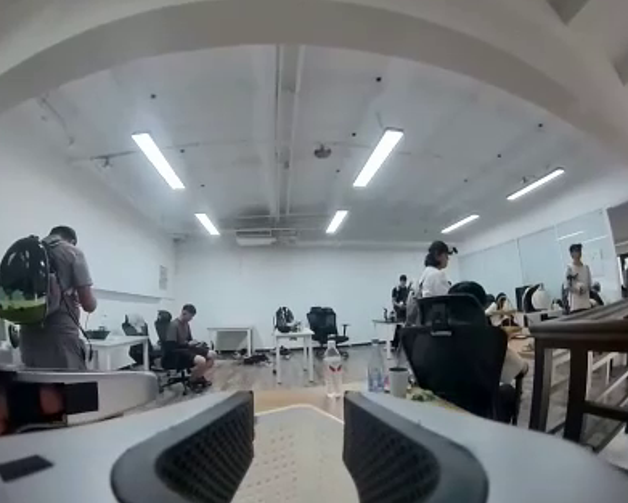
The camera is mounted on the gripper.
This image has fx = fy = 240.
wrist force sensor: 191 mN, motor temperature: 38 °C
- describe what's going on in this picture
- several people are spread around a big white room, some standing and some sitting. there are desks and black office chairs around, and one person on the left has a backpack on. the gripper's two dark, textured fingers are in the foreground.
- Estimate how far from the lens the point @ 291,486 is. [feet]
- Roughly 0.9 feet.
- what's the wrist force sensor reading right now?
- 191 mN
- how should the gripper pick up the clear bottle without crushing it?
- close slowly around the middle with a light grip and keep it upright as you lift.
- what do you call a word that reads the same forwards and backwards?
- it's called a palindrome, like 'level'.
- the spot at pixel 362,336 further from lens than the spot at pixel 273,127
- Yes.
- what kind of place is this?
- a bright, open office or workshop
